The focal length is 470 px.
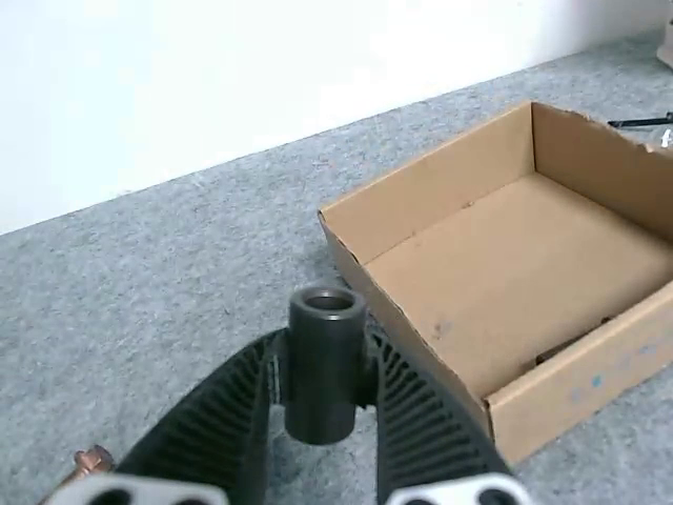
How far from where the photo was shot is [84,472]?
0.222 metres

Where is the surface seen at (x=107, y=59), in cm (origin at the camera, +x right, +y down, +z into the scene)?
(-19.7, -15.8, 38.9)

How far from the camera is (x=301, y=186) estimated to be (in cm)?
38.6

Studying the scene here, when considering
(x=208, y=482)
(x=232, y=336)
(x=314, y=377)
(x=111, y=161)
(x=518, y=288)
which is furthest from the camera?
(x=111, y=161)

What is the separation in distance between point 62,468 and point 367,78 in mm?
363

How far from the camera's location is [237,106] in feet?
1.400

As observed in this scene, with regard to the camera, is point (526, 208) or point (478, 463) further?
point (526, 208)

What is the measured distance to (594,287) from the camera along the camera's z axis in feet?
0.772

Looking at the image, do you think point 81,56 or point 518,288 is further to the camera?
point 81,56

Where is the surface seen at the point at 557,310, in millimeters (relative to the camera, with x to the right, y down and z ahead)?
(102, 28, 231)

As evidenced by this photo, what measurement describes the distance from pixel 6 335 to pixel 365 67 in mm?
353

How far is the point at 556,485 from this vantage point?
0.176m

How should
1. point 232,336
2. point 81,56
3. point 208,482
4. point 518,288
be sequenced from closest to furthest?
point 208,482, point 518,288, point 232,336, point 81,56

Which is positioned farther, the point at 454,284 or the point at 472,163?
the point at 472,163

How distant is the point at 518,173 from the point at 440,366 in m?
0.178

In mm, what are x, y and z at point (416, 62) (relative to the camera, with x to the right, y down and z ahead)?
(61, -169, 423)

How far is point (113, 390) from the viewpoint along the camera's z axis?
0.272 meters

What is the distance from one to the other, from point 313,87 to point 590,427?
34.6cm

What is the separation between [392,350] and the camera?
11.6 centimetres

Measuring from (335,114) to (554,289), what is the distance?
0.905 ft

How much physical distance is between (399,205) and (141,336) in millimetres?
181

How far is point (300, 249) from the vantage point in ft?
1.062

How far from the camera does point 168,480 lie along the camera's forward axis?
76 millimetres
